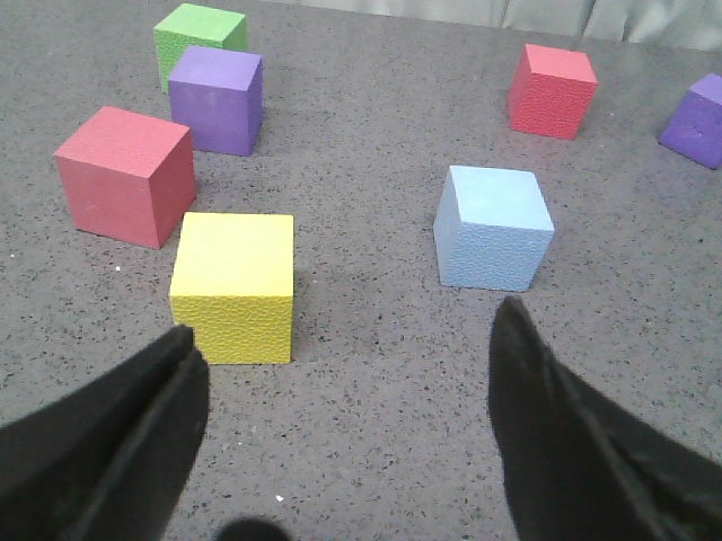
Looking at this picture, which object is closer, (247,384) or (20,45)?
(247,384)

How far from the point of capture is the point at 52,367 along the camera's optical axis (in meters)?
0.299

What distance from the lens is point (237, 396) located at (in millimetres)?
299

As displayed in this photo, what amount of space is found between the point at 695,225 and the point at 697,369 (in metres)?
0.155

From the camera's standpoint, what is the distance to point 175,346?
3.82 inches

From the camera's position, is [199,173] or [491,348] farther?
[199,173]

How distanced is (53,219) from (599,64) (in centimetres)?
60.4

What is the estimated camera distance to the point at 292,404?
29.9 centimetres

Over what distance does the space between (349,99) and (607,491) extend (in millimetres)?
500

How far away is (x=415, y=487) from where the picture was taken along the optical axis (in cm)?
27.5

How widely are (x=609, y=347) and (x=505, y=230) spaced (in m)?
0.102

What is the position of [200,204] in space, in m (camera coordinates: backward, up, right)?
(-0.404, 0.030, -0.118)

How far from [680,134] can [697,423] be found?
314mm

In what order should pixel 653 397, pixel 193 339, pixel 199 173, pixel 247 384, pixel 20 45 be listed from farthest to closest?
pixel 20 45
pixel 199 173
pixel 653 397
pixel 247 384
pixel 193 339

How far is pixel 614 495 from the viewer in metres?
0.072

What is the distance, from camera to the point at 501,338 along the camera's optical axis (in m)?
0.111

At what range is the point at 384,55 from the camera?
0.617 m

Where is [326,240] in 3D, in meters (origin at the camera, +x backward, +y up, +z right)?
(-0.393, 0.003, -0.025)

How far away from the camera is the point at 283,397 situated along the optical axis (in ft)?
0.988

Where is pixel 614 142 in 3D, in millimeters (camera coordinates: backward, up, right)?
(-537, 99, 243)

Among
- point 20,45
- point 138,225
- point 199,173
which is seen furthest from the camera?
point 20,45

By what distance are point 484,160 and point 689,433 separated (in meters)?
0.264

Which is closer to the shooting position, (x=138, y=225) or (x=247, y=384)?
(x=247, y=384)
